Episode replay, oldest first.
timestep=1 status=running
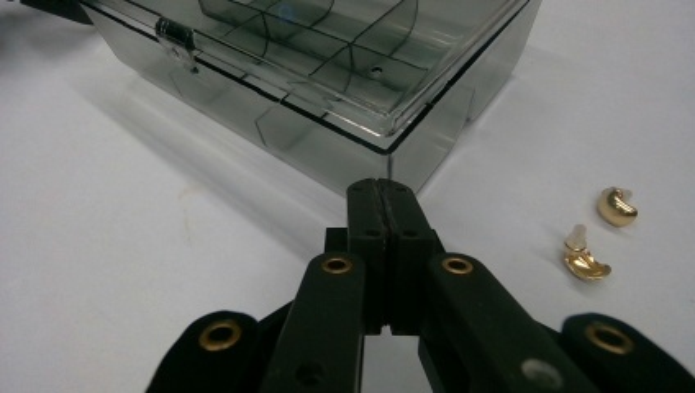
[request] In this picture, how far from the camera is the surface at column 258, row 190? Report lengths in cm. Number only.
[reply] 15.2
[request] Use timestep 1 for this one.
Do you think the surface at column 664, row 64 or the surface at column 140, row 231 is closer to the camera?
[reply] surface at column 140, row 231
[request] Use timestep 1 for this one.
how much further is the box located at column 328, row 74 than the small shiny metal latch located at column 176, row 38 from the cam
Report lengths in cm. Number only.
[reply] 5.8
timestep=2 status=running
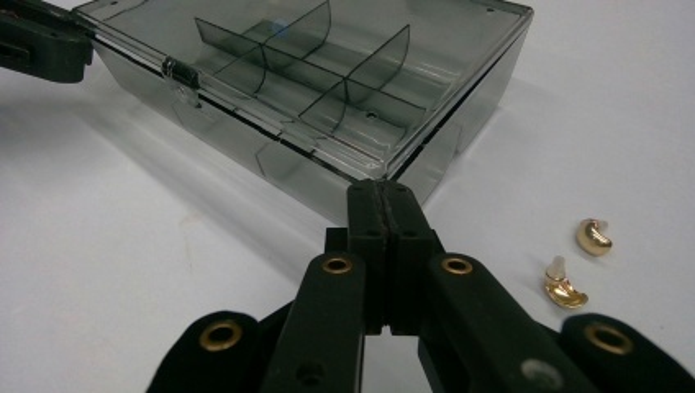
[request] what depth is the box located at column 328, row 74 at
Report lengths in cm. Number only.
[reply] 17.6
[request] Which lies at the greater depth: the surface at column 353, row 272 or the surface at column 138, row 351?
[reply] surface at column 138, row 351
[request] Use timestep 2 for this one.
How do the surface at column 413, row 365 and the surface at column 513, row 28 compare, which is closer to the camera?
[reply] surface at column 413, row 365
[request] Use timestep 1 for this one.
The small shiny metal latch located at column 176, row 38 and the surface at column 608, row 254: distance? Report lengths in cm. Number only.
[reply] 17.0
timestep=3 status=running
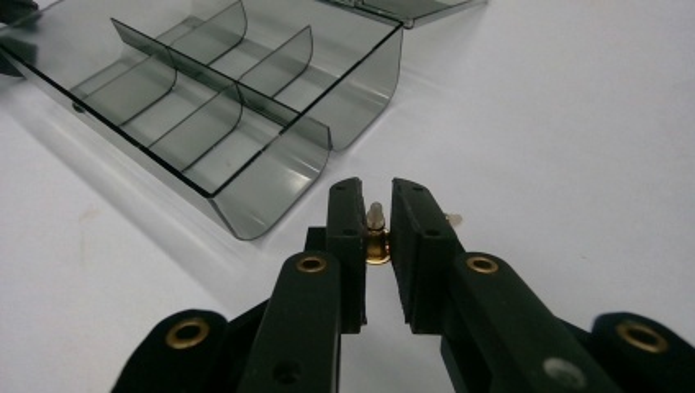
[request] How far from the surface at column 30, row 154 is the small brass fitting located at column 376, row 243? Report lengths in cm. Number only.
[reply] 21.5
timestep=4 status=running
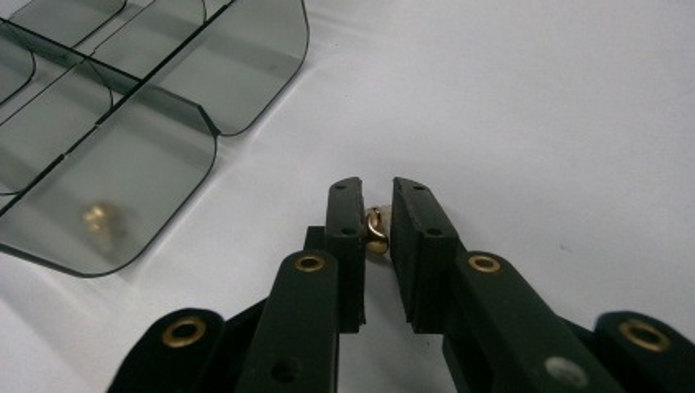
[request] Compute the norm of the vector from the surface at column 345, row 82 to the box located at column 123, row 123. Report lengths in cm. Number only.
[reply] 8.5
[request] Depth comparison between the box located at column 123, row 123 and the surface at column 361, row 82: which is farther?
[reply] surface at column 361, row 82
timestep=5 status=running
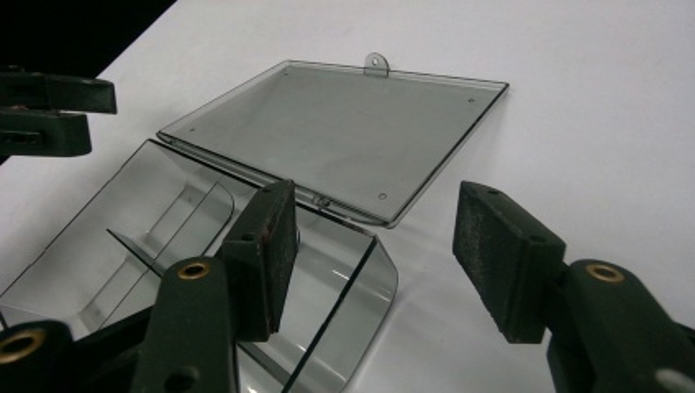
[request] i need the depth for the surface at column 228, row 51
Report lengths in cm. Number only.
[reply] 35.9
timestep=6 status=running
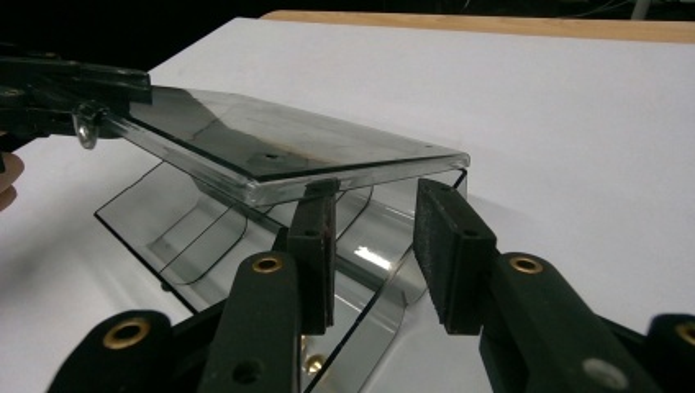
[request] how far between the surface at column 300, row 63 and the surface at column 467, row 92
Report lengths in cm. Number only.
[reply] 19.9
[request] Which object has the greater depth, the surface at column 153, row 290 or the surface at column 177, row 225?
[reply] surface at column 177, row 225
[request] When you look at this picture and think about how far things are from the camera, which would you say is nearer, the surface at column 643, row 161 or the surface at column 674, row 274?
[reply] surface at column 674, row 274
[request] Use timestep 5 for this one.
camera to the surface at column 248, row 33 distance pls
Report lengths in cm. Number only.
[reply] 36.6
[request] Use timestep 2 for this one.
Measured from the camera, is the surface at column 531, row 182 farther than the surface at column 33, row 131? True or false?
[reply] False
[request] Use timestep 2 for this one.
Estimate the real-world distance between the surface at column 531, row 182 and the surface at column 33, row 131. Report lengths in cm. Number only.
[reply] 27.1
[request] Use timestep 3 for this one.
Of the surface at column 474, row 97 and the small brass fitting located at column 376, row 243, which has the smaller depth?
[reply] small brass fitting located at column 376, row 243
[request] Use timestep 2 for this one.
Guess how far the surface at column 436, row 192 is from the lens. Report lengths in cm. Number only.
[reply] 16.1
